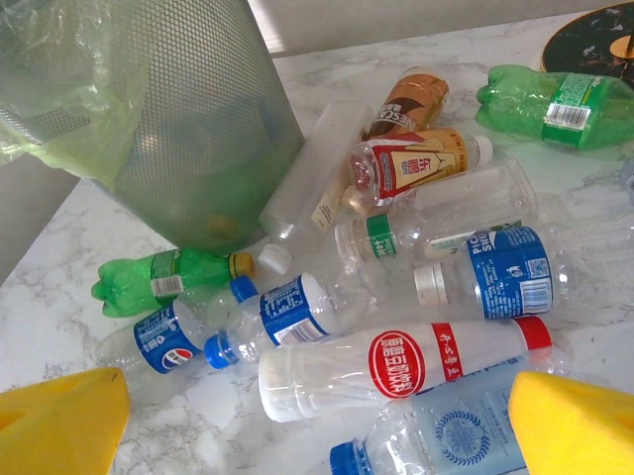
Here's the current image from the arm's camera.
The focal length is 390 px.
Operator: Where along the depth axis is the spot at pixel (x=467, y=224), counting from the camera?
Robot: About 30.6 centimetres.
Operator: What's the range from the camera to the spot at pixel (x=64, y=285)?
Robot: I'd say 52.4 centimetres.
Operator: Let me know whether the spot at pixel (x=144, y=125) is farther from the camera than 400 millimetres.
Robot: no
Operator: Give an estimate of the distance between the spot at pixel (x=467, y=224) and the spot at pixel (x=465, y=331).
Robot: Estimated: 8.5 centimetres.
